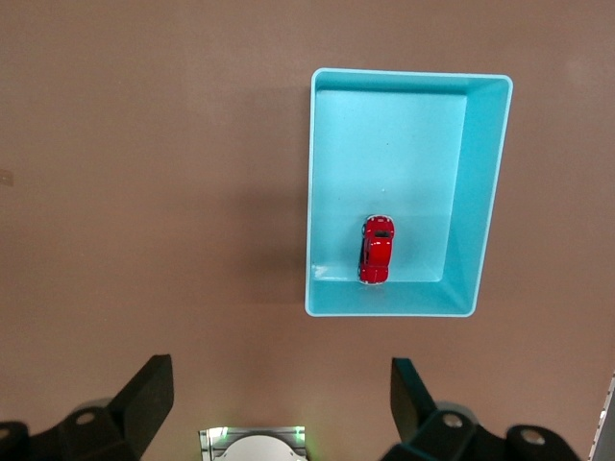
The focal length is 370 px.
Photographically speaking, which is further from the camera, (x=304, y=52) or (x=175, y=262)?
(x=175, y=262)

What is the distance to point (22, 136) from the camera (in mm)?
531

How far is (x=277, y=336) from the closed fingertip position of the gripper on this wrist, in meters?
0.488

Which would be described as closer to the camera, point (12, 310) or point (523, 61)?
point (523, 61)

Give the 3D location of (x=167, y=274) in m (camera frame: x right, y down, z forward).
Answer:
(-0.229, 0.068, 0.597)

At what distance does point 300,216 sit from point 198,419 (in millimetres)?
426

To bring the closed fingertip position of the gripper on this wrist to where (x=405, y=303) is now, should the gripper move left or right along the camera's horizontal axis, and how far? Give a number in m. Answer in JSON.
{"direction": "right", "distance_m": 0.152}

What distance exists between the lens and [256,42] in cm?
50.8

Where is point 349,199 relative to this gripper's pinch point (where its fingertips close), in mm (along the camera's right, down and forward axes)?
(71, -110, 410)

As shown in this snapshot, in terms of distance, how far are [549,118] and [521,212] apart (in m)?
0.145

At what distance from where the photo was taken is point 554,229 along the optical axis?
0.597m

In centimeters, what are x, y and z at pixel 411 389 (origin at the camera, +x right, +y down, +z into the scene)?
(3.4, 5.2, 12.2)

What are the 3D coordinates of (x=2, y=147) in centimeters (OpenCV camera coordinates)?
(-44.6, -12.3, 53.5)

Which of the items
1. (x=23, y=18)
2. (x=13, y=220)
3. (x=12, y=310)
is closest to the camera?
(x=23, y=18)

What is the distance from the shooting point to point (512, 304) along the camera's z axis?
0.633 meters

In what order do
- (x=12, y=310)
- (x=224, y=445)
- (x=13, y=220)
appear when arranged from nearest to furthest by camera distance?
(x=13, y=220) < (x=12, y=310) < (x=224, y=445)

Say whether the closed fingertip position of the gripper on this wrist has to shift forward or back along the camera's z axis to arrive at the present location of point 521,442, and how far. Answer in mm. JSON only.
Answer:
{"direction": "back", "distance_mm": 69}

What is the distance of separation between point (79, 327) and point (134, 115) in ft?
1.194

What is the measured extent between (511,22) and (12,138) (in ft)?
2.384

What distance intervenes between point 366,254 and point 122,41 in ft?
1.492

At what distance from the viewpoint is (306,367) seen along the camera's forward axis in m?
0.654

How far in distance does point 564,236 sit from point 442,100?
306 millimetres

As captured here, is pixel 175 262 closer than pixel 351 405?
Yes

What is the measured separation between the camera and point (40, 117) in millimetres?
525

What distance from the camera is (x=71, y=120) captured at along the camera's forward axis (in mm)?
528

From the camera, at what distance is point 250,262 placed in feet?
1.957

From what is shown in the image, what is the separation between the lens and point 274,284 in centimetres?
60.9
